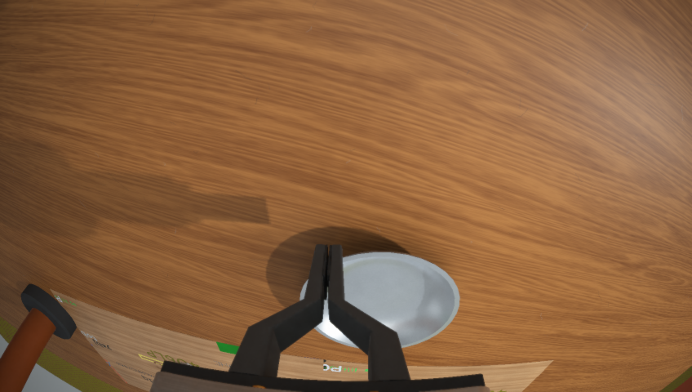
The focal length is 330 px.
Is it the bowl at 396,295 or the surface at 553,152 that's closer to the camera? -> The surface at 553,152 is nearer the lens.
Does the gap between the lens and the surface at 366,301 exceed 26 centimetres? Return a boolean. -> False
